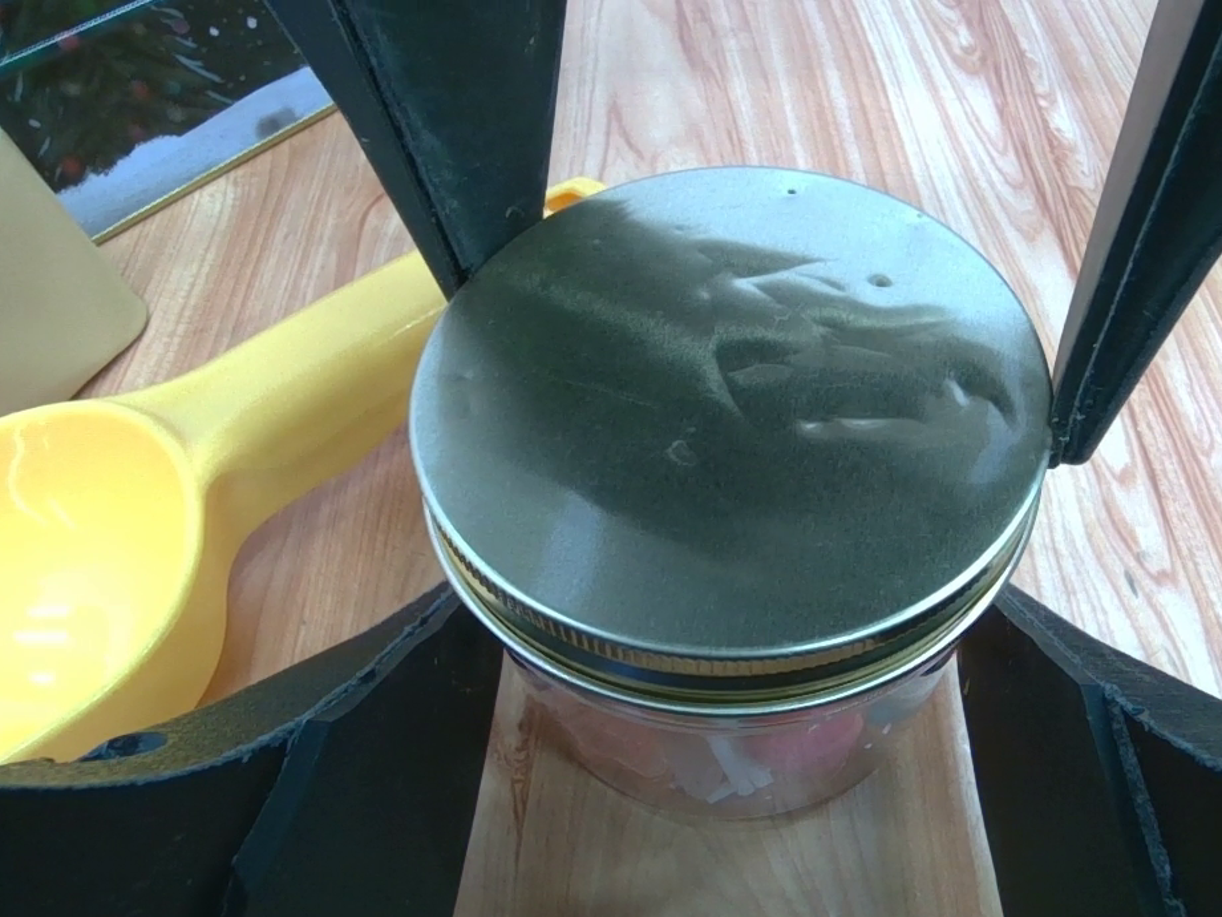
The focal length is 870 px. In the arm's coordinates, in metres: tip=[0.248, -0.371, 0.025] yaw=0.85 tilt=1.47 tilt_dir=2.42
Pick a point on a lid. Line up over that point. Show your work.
Lid: at (733, 419)
Going straight down, the gripper lands at: (733, 596)
Offset right in the picture ≈ 0.001 m
Offset up in the picture ≈ -0.004 m
Picture right, in the arm's axes = (cos(yaw), sin(yaw)) = (cos(0.85), sin(0.85)) = (0.660, 0.751)
Picture up, in the arm's axes = (-sin(yaw), cos(yaw)) = (-0.751, 0.660)
Move = offset right · picture right + offset up · picture up = 0.001 · (0.660, 0.751) + (-0.004) · (-0.751, 0.660) = (0.004, -0.002) m
New position = tip + move = (0.248, -0.371) + (0.004, -0.002) = (0.252, -0.373) m
Length of the move = √(0.004² + (-0.002)²) = 0.004 m
Lined up before moving (within 0.02 m)? 0.004 < 0.02, so yes
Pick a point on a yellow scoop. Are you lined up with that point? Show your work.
Yellow scoop: at (35, 578)
Going straight down, the gripper lands at: (733, 596)
Offset right in the picture ≈ -0.118 m
Offset up in the picture ≈ -0.001 m
Picture right, in the arm's axes = (cos(yaw), sin(yaw)) = (cos(0.85), sin(0.85)) = (0.660, 0.751)
Picture up, in the arm's axes = (-sin(yaw), cos(yaw)) = (-0.751, 0.660)
Move = offset right · picture right + offset up · picture up = -0.118 · (0.660, 0.751) + (-0.001) · (-0.751, 0.660) = (-0.077, -0.089) m
New position = tip + move = (0.248, -0.371) + (-0.077, -0.089) = (0.171, -0.460) m
Length of the move = √((-0.077)² + (-0.089)²) = 0.118 m
Lined up (within 0.02 m)? 0.118 ≥ 0.02, so no
